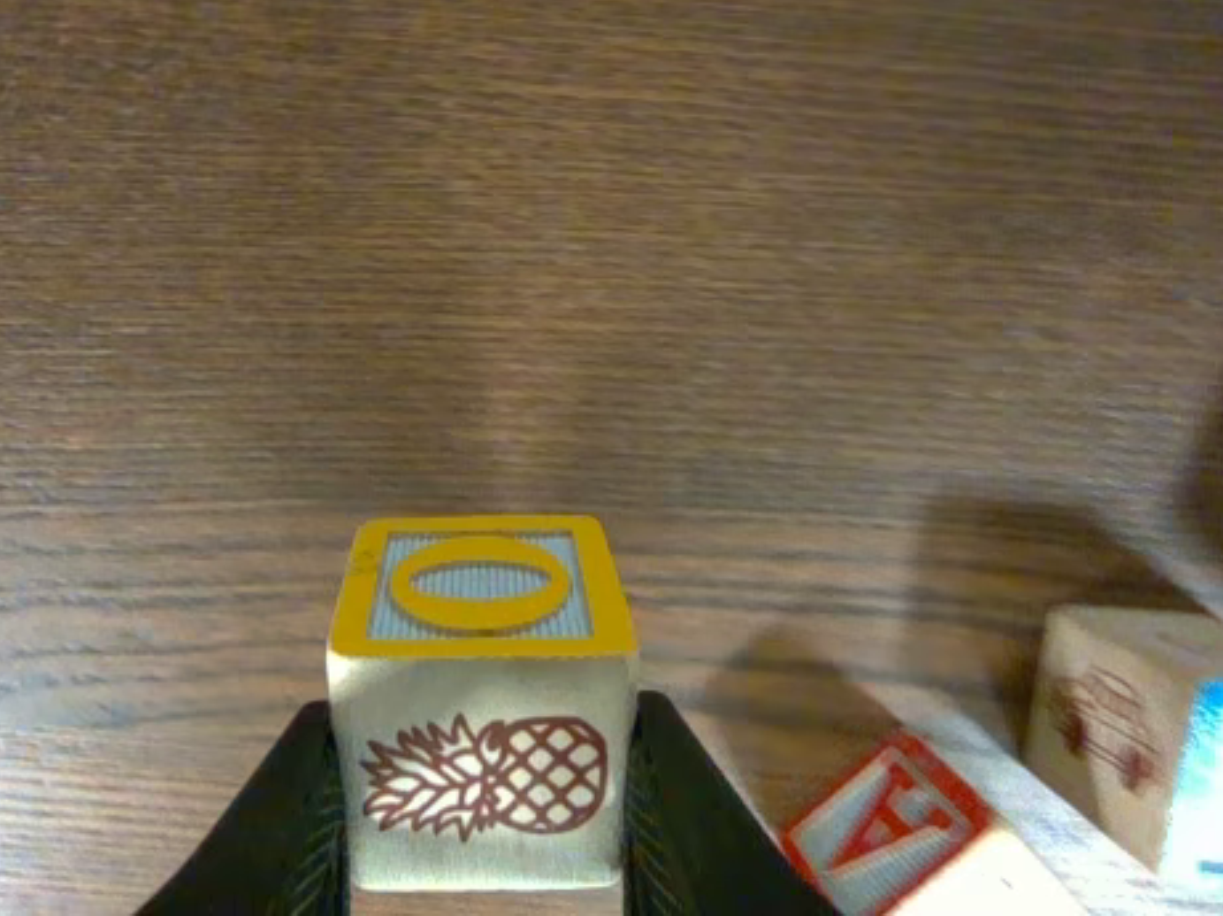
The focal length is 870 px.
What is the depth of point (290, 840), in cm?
6.9
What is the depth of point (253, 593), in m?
0.142
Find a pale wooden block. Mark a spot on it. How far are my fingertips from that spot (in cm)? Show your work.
Where the fingertips would meet: pixel (489, 745), depth ≈ 9.5 cm
Pale wooden block: pixel (484, 627), depth ≈ 8.8 cm
Forward = object depth − fingertip depth = 8.8 − 9.5 = -0.7 cm
Right of the fingertips ≈ 0.0 cm
Down from the fingertips ≈ -1.5 cm
Straight-line distance = √(forward² + right² + down²) = √((-0.7)² + 0.0² + (-1.5)²) = 1.7 cm
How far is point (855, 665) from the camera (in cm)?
14.3
